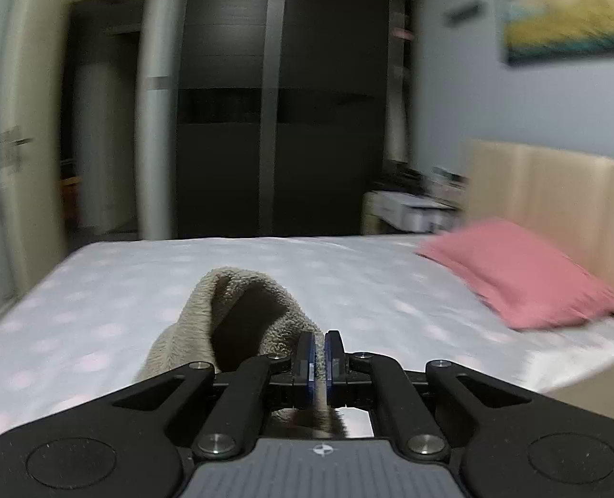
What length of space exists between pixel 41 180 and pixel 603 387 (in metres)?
2.760

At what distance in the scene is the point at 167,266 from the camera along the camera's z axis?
4.024 feet

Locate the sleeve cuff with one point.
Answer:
[244,313]

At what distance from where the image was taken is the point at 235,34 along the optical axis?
6.828ft

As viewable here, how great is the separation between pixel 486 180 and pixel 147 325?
1.624 meters

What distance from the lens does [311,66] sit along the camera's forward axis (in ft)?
7.326

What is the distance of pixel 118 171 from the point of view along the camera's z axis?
335.0cm

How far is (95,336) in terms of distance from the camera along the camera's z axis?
2.479ft

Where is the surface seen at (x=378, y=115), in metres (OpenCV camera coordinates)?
(0.510, -0.963, 2.414)

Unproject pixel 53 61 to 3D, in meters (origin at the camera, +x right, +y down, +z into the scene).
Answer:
(-1.769, -1.298, 1.748)

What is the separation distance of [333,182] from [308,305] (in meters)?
1.627

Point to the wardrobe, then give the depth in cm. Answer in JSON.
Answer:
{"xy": [282, 103], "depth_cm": 229.0}

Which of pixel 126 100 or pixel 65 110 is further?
pixel 126 100

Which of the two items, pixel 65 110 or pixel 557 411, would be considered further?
pixel 65 110

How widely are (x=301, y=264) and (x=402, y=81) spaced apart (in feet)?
6.032

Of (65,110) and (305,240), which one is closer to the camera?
(305,240)

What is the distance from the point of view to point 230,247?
146.1 centimetres

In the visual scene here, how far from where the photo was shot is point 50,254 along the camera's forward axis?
6.497ft

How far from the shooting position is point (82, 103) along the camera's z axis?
2.813 meters
